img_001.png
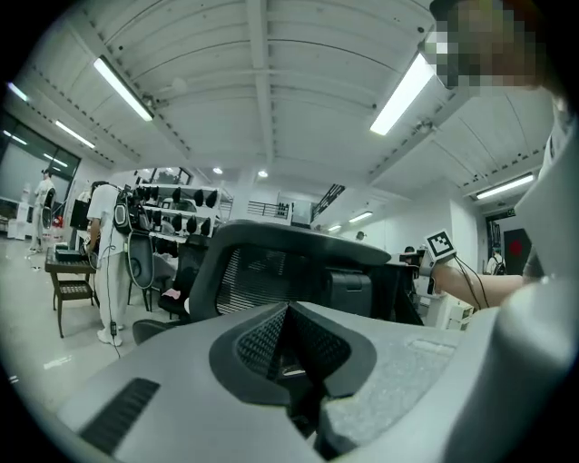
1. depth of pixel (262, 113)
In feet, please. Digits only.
4.6
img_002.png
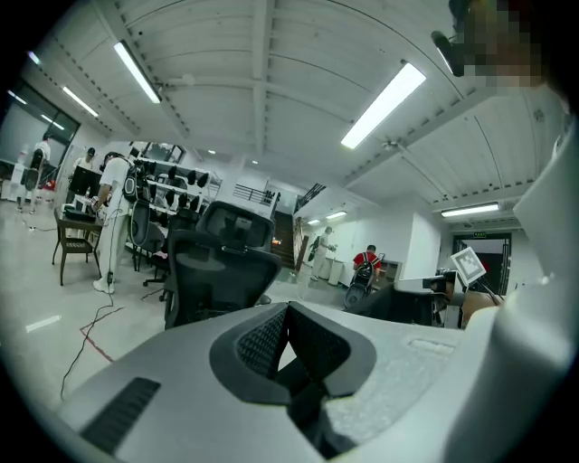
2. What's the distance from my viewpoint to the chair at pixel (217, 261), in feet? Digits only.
1.8
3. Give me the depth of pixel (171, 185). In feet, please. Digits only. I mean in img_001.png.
5.8
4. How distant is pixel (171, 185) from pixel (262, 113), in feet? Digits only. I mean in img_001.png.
5.9
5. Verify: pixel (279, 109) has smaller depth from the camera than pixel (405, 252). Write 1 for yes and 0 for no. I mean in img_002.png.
1
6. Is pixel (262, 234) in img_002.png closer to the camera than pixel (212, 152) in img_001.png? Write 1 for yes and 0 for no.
1
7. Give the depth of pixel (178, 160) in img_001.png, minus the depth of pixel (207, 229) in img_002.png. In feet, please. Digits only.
6.4
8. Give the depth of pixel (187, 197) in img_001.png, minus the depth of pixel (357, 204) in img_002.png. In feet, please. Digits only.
-6.9
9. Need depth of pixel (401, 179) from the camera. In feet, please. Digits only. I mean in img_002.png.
7.2
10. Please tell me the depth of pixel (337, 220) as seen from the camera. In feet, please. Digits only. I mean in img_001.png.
16.7
